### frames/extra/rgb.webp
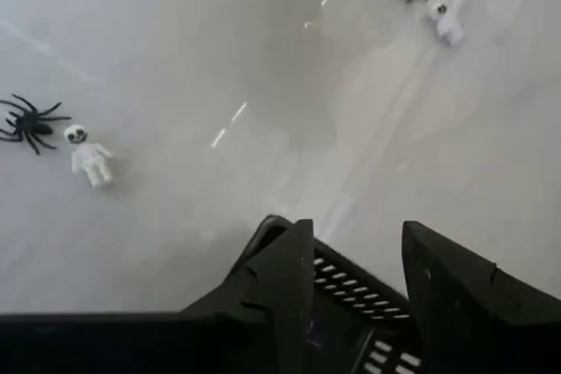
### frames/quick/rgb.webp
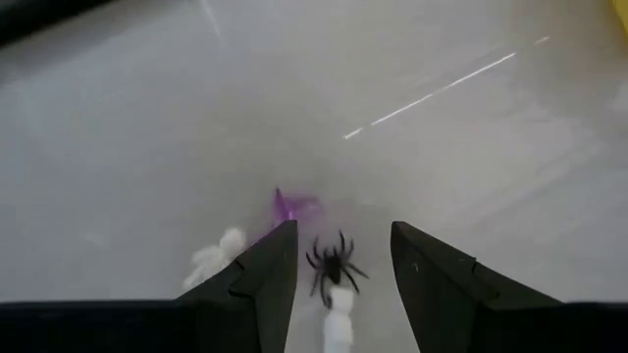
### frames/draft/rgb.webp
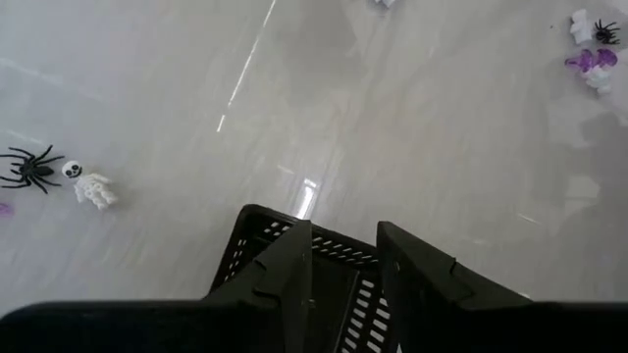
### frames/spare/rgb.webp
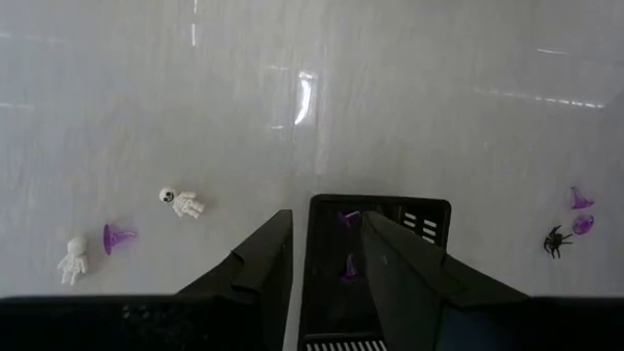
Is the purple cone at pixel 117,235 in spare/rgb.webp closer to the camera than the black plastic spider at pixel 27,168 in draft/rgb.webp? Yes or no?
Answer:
No.
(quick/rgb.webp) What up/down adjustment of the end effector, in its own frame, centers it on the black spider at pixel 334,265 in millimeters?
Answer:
down 42
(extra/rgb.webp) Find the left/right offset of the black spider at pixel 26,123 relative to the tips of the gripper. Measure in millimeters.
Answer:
left 168
